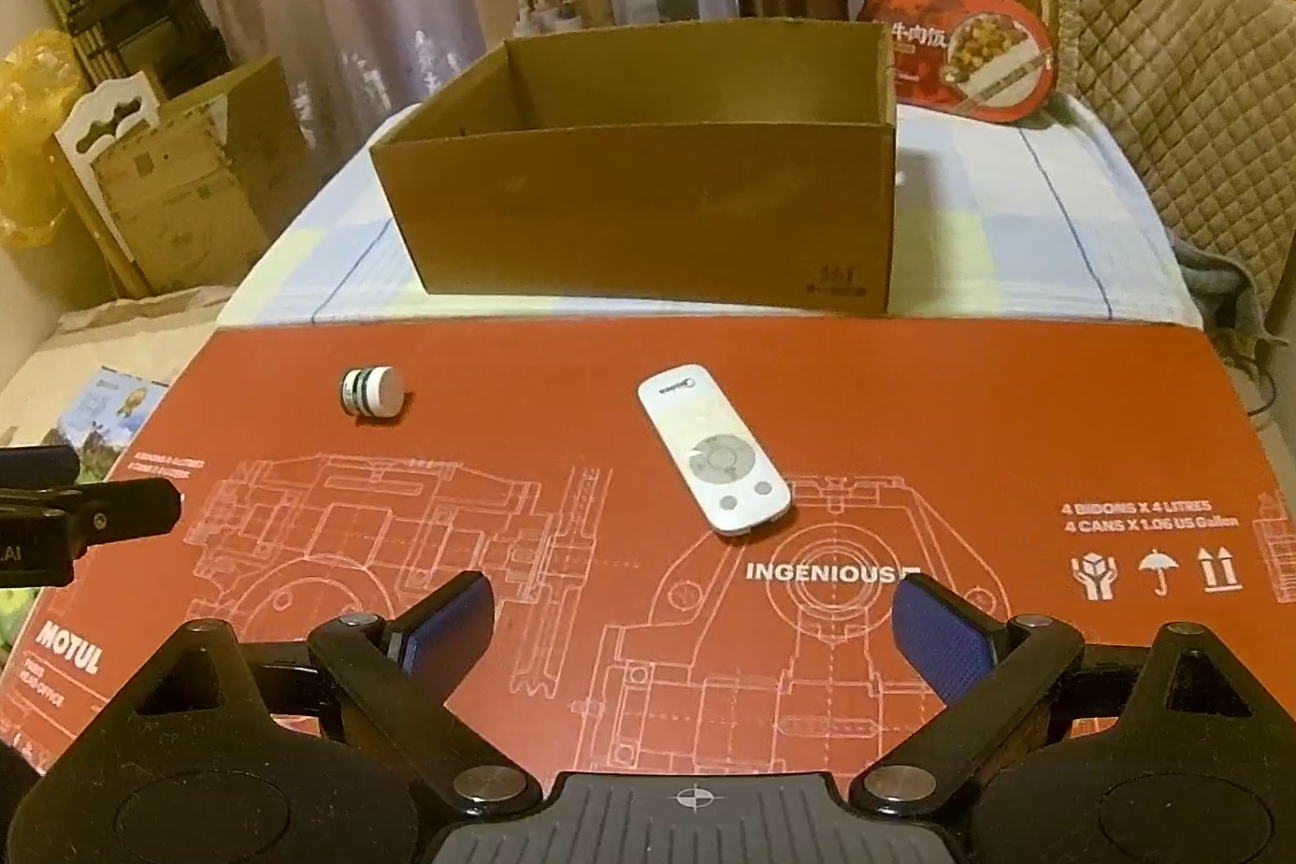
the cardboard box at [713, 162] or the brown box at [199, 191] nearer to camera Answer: The cardboard box
